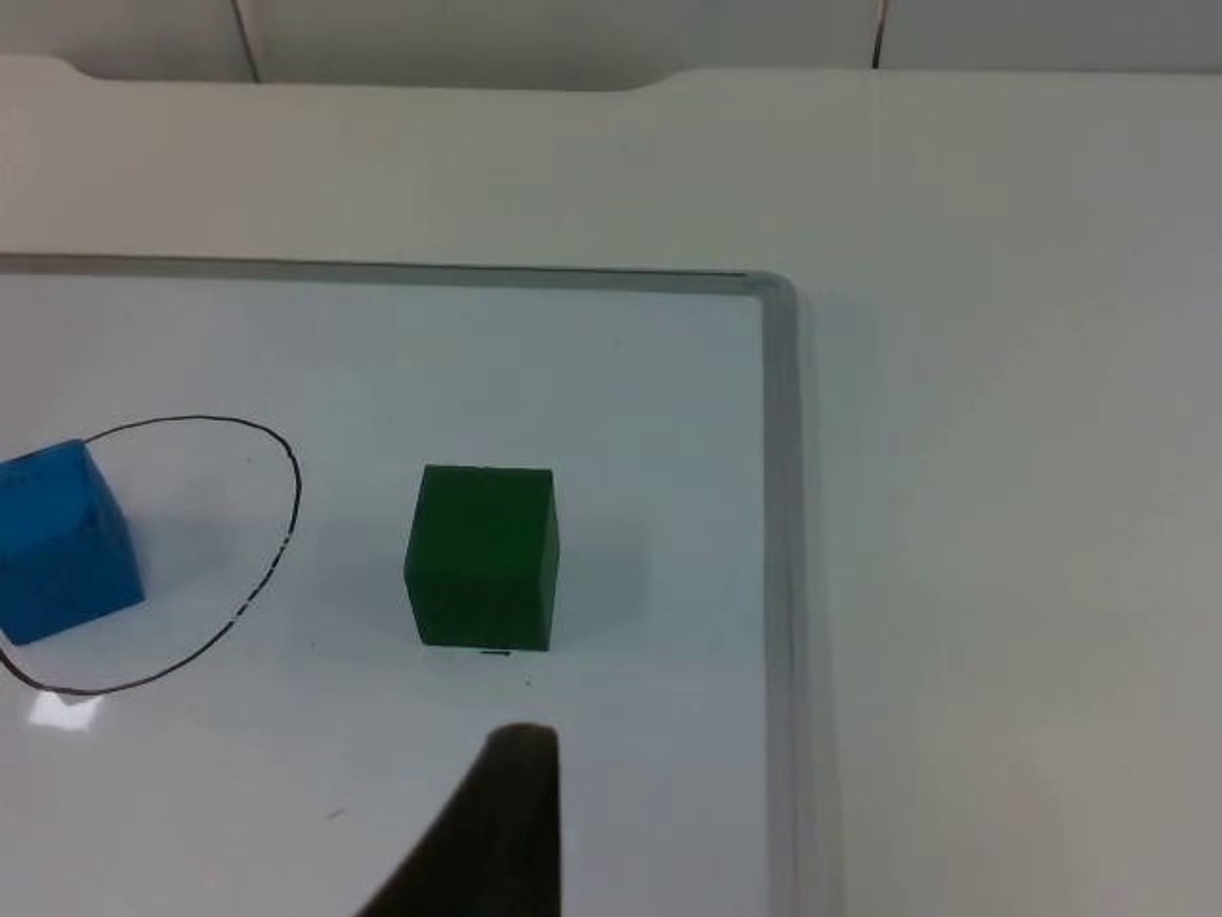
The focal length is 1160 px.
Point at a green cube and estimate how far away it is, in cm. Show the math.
Position in the image: (482, 564)
Edge pixels: (478, 646), (485, 468)
Size in pixels = sqrt((485 - 478)^2 + (646 - 468)^2) = 178 px
True size ≈ 6.6 cm
Depth = focal length * true size / size in pixels = 1160 * 6.6 / 178 = 43.0 cm
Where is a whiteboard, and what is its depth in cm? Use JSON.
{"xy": [264, 778], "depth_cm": 40.3}
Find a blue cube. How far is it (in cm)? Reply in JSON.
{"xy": [69, 572], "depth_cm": 42.9}
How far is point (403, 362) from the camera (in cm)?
53.9
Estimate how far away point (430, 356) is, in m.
0.541
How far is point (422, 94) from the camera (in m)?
0.697
